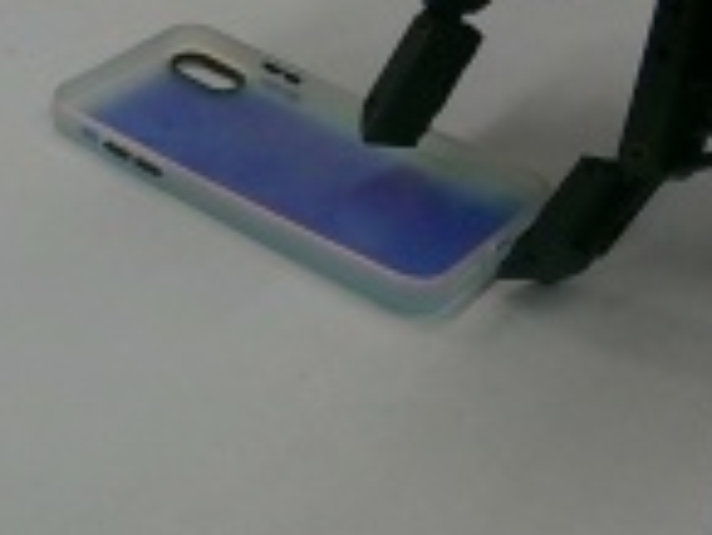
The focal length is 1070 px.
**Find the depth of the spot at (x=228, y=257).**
11.9 in

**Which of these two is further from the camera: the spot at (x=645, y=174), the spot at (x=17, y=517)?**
the spot at (x=645, y=174)

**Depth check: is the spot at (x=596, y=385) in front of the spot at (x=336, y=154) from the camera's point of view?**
yes

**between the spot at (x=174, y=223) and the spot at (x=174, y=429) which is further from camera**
the spot at (x=174, y=223)

